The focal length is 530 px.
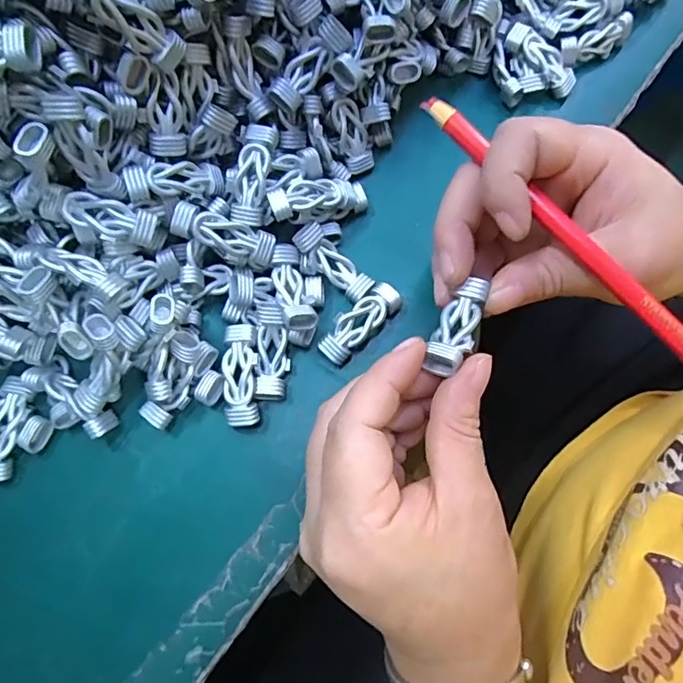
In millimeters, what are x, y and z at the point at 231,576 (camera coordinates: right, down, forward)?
(-47, 102, 233)

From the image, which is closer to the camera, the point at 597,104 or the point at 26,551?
the point at 26,551

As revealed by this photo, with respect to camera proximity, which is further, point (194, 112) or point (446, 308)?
point (194, 112)

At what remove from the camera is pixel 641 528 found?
0.19 m

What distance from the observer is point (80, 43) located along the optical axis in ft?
0.69

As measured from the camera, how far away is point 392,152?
0.28 metres

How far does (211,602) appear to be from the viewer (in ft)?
0.76

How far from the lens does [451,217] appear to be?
205 millimetres

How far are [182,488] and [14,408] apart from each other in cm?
8.4

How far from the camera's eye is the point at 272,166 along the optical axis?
9.78 inches

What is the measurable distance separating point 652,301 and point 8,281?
0.26 meters

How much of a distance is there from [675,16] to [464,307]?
0.25 m

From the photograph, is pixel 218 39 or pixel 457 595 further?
pixel 218 39

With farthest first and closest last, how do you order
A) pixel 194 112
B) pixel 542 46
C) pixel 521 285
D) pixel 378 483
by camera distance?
pixel 542 46 → pixel 194 112 → pixel 521 285 → pixel 378 483

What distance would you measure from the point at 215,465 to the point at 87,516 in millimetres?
61

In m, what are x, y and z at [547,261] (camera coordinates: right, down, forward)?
(0.082, -0.032, 0.205)

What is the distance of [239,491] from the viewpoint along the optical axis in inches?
9.47

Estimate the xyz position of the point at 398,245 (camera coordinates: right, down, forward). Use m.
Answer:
(0.030, -0.049, 0.269)

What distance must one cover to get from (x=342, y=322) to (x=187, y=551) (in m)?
0.12

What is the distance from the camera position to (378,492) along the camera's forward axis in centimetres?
16.4

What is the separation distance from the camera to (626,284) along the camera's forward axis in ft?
0.62

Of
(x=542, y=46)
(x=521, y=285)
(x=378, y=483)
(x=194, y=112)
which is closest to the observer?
(x=378, y=483)

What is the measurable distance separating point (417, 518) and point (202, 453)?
0.381ft
